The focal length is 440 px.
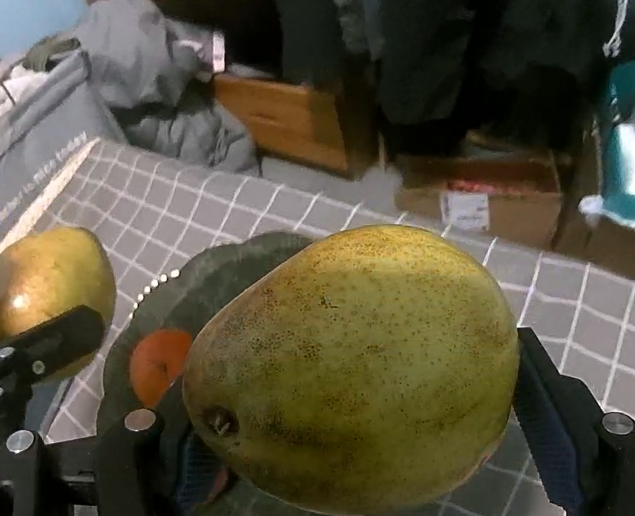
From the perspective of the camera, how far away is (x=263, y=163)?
3.375 feet

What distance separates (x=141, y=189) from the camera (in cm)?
47.7

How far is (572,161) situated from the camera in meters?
0.62

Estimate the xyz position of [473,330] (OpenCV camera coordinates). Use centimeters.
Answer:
(2.8, 1.4, 7.6)

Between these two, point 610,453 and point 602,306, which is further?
point 602,306

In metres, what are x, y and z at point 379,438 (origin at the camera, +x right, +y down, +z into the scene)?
(0.010, 0.031, 0.072)

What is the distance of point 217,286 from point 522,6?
48.8cm

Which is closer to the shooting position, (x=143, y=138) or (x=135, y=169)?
(x=135, y=169)

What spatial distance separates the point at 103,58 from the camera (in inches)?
26.87

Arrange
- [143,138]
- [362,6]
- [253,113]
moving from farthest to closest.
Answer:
[253,113] → [143,138] → [362,6]

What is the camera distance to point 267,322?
0.261 ft

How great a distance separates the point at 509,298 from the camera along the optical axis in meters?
0.30

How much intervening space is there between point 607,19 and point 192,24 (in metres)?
0.86

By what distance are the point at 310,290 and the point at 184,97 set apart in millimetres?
920

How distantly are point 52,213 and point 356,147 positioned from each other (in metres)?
0.59

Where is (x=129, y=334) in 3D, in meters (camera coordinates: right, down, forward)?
(-0.152, 0.063, 0.330)

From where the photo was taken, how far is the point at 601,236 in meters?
0.42

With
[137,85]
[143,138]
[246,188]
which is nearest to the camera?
[246,188]

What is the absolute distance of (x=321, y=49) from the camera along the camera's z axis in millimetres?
570

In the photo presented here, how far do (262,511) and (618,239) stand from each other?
0.44 m

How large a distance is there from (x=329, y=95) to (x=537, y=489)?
2.310 feet

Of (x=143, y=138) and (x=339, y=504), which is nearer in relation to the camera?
(x=339, y=504)

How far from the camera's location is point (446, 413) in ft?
0.24
